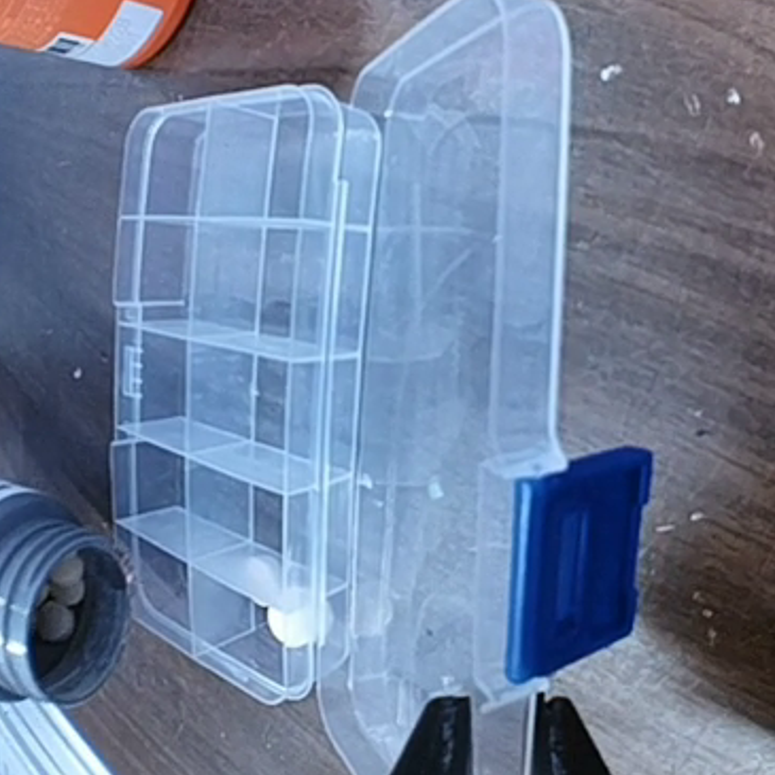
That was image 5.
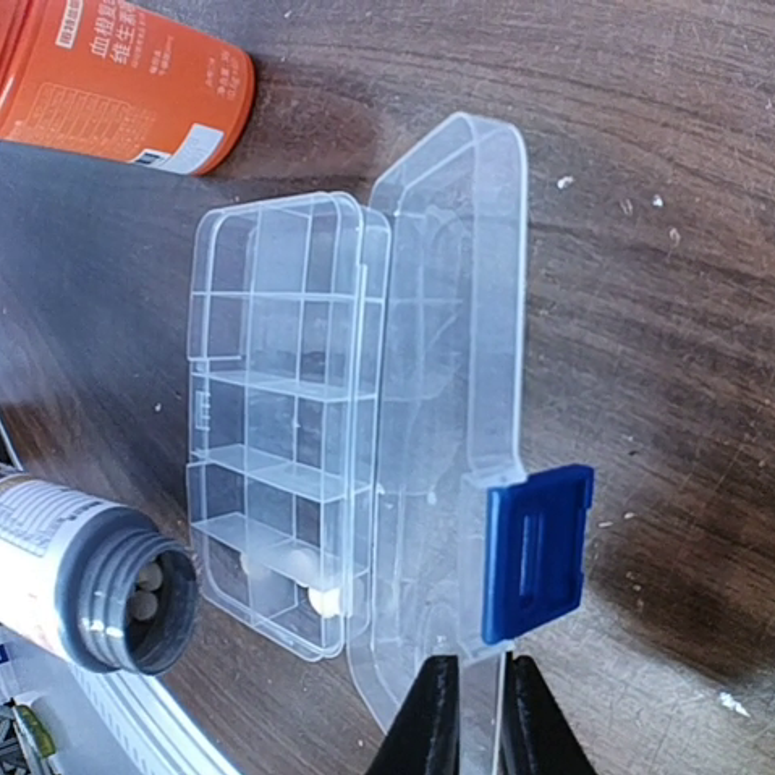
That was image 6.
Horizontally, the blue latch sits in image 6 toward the right.
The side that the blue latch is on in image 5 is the right.
